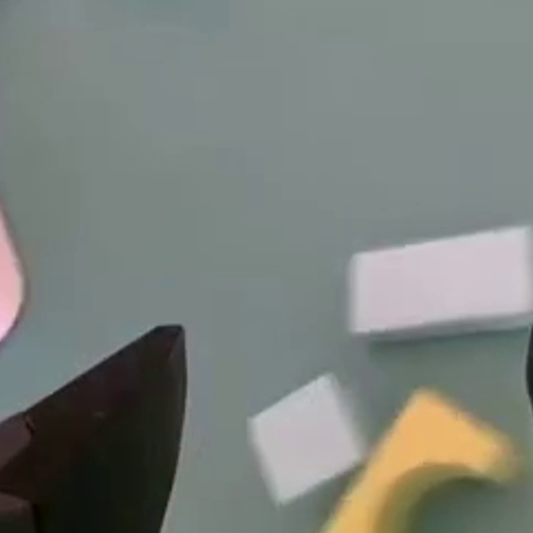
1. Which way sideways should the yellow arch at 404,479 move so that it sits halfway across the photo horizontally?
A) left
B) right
A
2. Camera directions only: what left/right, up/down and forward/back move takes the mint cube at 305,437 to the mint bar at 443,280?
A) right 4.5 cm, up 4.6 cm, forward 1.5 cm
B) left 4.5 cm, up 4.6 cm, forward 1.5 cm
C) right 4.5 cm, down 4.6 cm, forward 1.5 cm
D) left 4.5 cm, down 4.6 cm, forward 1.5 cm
A
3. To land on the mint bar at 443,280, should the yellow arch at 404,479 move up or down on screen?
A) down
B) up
B
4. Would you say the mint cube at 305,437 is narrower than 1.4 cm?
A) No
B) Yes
A
